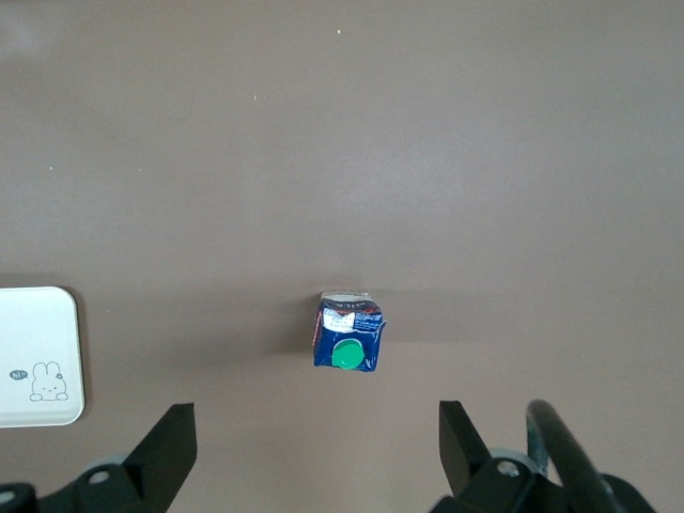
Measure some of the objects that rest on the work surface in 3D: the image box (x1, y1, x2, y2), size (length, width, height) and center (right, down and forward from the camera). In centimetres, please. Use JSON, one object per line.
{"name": "blue carton", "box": [313, 291, 386, 372], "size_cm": [7.1, 6.9, 20.8], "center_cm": [0.6, 7.8, 53.7]}

